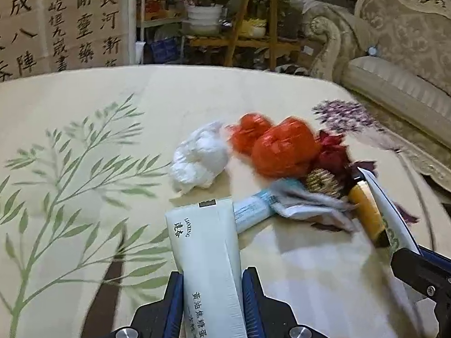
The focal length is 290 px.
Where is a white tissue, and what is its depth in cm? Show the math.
Pixel: (202, 157)
Edge pixels: (170, 165), (228, 150)
Apparent span = sqrt((228 - 170)**2 + (165 - 150)**2) = 60 px
Physical span ~ 4.4 cm
Depth = focal length * physical span / apparent span = 290 * 4.4 / 60 = 21.3 cm
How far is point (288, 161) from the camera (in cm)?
21.4
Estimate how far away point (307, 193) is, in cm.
19.8
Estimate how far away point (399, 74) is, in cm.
120.6
